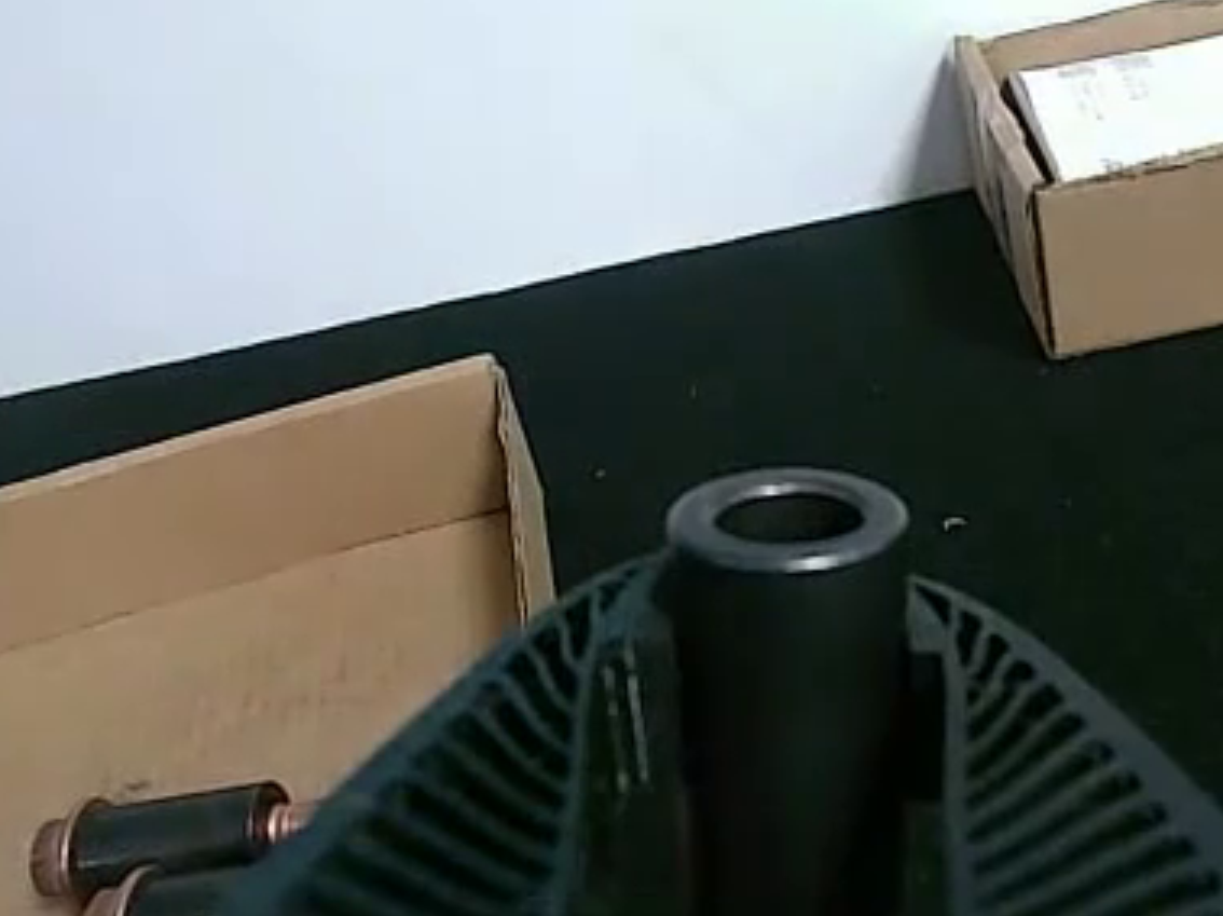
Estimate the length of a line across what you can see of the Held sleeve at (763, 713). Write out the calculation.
Actual size ~ 1.9 cm
Opposite edges: (684, 713), (904, 713)
Size in the image = 904 - 684 = 220 px
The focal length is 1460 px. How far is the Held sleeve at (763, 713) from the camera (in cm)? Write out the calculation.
Distance = focal length * actual size / size in the image = 1460 * 1.9 / 220 = 12.6 cm
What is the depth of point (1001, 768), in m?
0.105
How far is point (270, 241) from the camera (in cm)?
45.3
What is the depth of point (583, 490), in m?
0.386
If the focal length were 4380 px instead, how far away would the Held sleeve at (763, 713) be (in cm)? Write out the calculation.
Distance = focal length * actual size / size in the image = 4380 * 1.9 / 220 = 37.8 cm
